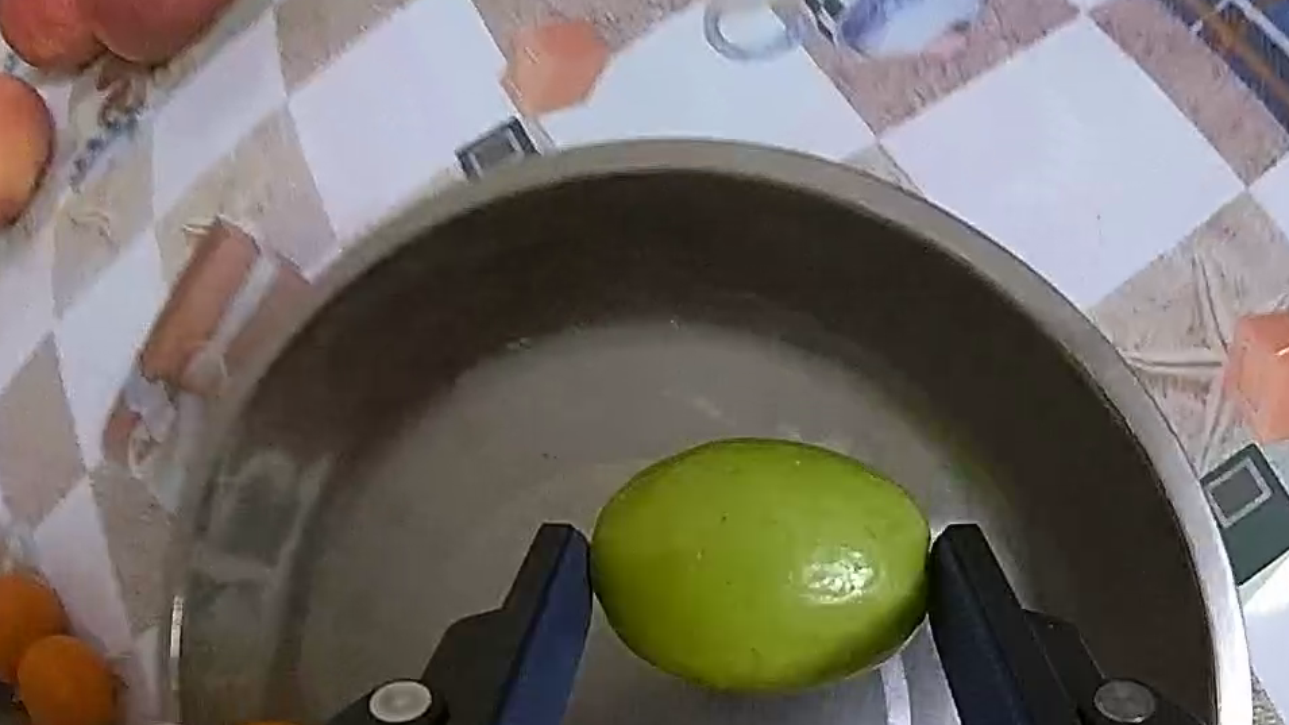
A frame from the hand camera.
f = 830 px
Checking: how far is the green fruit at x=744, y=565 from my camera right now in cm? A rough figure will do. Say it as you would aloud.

eleven centimetres

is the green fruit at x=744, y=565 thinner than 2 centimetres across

no

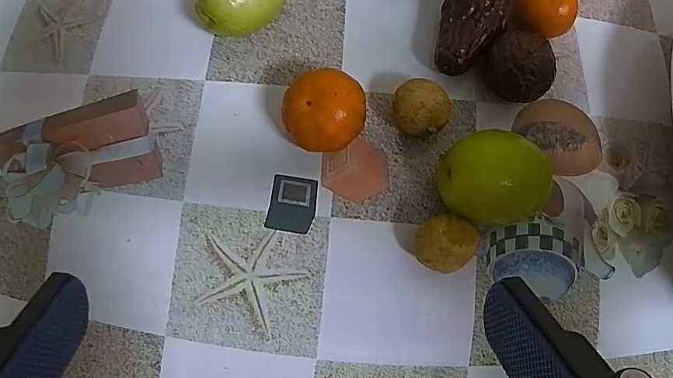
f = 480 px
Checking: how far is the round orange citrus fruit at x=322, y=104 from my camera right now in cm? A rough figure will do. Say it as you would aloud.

nineteen centimetres

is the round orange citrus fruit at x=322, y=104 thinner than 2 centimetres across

no

